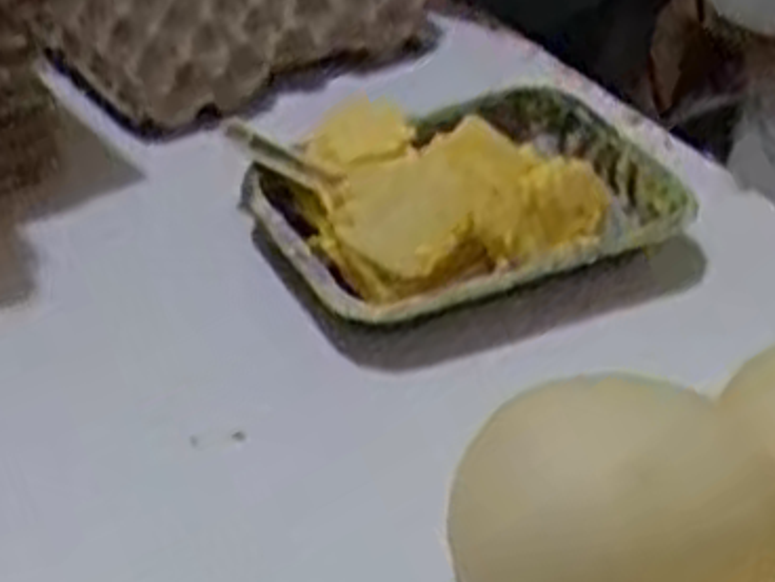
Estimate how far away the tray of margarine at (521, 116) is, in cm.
88.8
